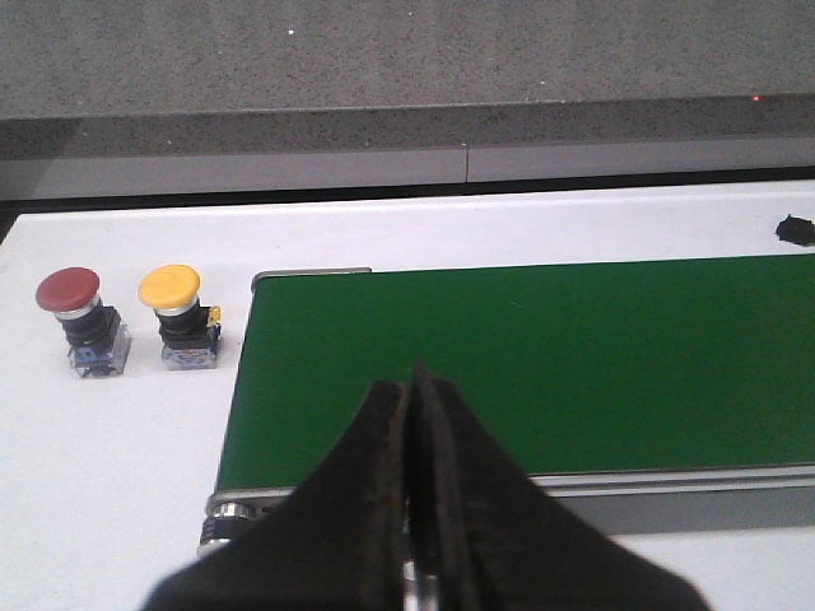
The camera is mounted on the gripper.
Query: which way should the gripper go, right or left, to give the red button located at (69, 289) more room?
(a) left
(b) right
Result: b
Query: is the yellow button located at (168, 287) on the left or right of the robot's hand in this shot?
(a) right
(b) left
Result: b
